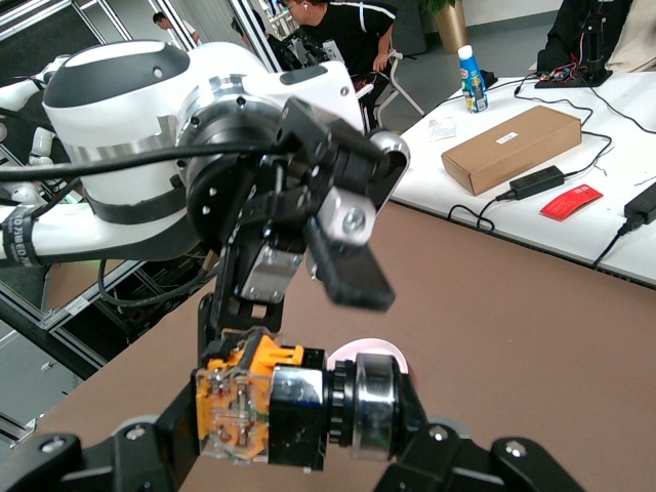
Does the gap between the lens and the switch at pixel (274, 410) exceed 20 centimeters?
no

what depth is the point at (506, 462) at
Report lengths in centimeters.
Roughly 10 centimeters from the viewpoint.

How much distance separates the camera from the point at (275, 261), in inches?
Approximately 9 inches.

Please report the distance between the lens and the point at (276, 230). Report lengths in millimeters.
Depth: 221 millimeters.

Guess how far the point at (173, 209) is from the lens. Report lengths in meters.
Its depth is about 0.30 meters.

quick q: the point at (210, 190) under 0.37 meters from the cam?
yes

